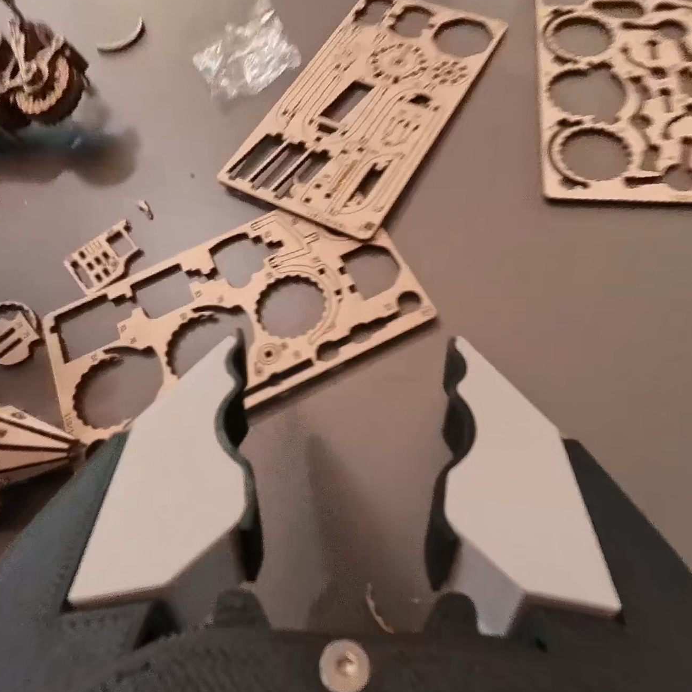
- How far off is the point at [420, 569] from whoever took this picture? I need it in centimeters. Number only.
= 15.1
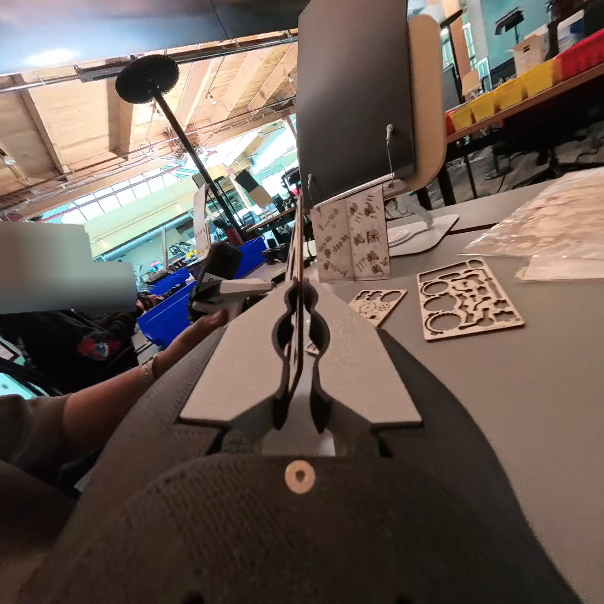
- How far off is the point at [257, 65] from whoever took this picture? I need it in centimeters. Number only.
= 491.3
